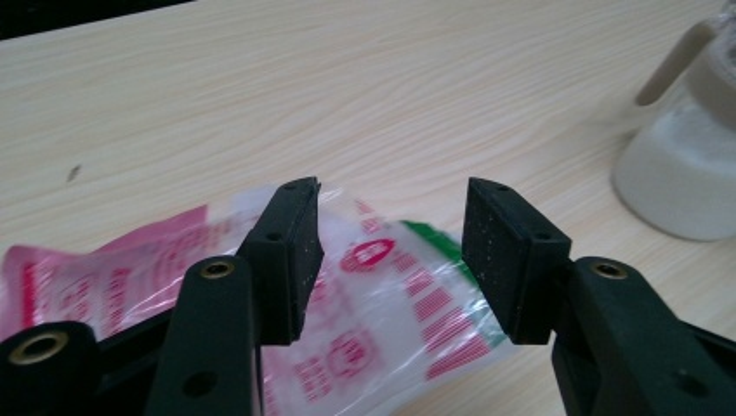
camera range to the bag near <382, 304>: 6.1 inches
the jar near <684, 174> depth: 8.1 inches
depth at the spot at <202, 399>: 1.8 inches
